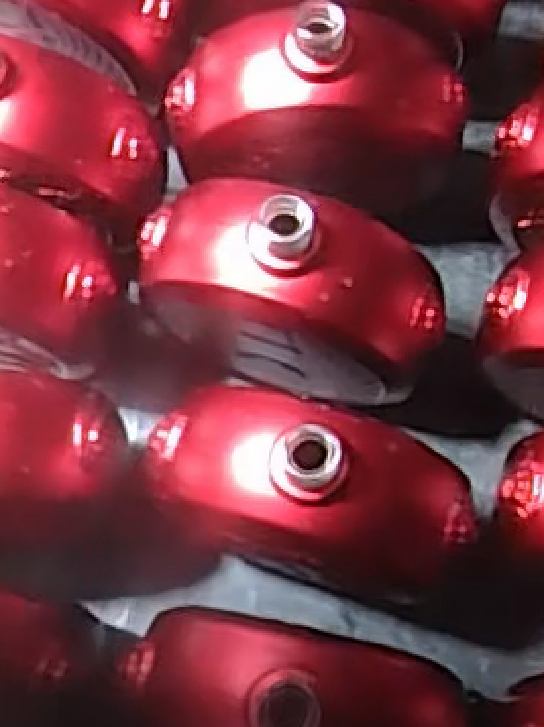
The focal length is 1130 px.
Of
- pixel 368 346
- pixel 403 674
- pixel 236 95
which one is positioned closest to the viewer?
pixel 403 674

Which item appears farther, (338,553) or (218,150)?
(218,150)

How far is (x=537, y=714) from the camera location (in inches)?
17.23

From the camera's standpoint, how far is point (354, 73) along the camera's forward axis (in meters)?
0.484

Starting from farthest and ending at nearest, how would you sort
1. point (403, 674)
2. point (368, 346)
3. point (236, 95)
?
point (236, 95)
point (368, 346)
point (403, 674)

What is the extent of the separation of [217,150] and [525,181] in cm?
14.2

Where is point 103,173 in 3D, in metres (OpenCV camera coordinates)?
(-0.076, -0.085, 0.513)

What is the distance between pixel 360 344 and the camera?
481mm

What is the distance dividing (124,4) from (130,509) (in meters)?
0.234

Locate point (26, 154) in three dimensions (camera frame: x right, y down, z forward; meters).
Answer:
(-0.106, -0.091, 0.496)

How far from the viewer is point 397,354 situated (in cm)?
48.7

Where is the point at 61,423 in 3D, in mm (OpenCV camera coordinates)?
(-87, 25, 479)

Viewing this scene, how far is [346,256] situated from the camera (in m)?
0.468

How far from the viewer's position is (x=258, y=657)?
1.386 ft

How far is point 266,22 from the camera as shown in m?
0.507

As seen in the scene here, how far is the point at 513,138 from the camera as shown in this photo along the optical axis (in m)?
0.510

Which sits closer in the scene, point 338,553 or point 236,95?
point 338,553

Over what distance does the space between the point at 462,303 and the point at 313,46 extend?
0.179 metres

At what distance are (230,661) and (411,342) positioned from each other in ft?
0.504

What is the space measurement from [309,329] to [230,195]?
0.071 meters

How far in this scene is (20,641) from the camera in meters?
0.449

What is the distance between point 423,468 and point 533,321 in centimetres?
8.7
